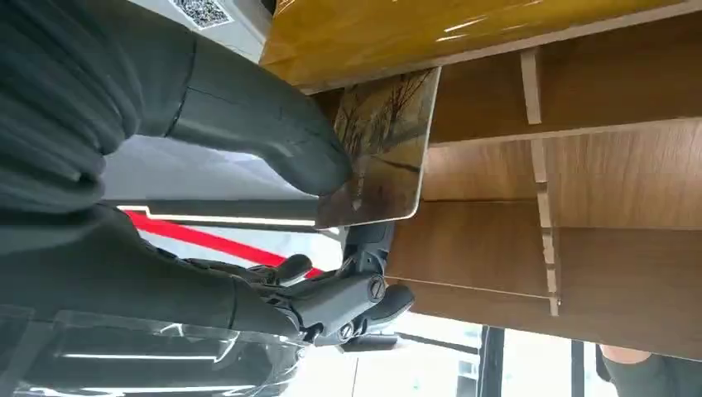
distance from camera to the spot at pixel x=569, y=64: 13 cm
camera depth of the spot at pixel x=624, y=296: 21 cm
the spot at pixel x=492, y=242 depth estimate: 25 cm
